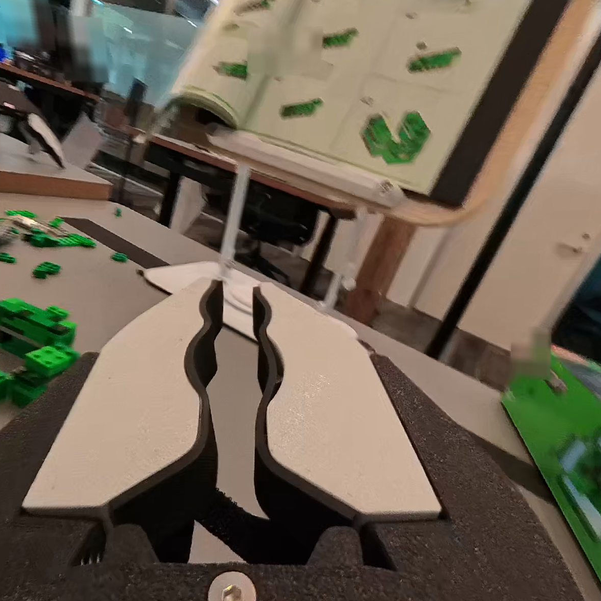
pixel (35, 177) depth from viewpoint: 0.561 m
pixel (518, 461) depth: 0.368 m
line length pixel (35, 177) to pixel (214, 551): 0.605 m
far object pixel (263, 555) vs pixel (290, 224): Pixel (290, 224)
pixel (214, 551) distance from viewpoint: 0.174 m
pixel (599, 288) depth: 3.438 m
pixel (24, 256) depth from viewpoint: 0.368 m
